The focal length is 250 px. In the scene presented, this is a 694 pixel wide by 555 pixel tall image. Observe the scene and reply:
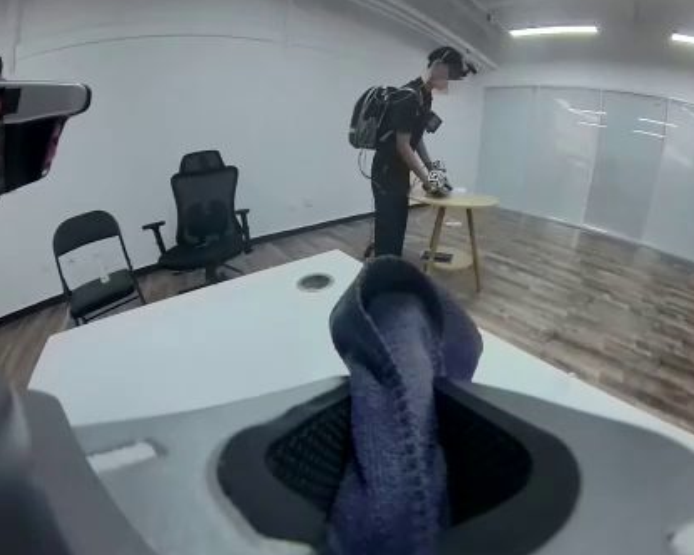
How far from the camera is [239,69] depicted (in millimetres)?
1825

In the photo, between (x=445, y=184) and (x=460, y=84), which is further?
(x=460, y=84)

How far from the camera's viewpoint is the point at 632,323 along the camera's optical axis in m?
1.025

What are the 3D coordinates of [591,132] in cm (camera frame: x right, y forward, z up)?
(327.5, 215.8, 202.0)

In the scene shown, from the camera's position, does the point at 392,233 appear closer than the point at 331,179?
Yes

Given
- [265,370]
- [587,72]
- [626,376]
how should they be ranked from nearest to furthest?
[265,370], [626,376], [587,72]

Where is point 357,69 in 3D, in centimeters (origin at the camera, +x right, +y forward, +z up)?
(1.1, 234.9, 231.6)

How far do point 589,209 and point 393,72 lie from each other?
11.034ft

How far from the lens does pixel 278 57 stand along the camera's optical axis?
1.931m

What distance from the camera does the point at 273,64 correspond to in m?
1.942

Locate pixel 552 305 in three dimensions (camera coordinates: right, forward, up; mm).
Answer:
(1366, 1355, -209)

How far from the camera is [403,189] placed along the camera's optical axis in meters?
1.447

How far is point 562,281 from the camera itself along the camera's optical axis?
61.94 inches

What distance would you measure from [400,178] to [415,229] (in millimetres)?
1430

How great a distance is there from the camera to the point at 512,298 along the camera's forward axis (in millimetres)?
1476

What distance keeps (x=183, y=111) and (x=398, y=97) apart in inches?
69.82

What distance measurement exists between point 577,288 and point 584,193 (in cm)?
231.0

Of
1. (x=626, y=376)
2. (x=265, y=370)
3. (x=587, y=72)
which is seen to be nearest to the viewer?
(x=265, y=370)

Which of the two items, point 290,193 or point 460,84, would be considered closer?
point 290,193

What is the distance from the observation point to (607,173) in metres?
2.158

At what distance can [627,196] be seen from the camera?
2.023m

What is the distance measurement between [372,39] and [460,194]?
2.477 metres

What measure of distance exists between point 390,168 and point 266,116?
1544 mm
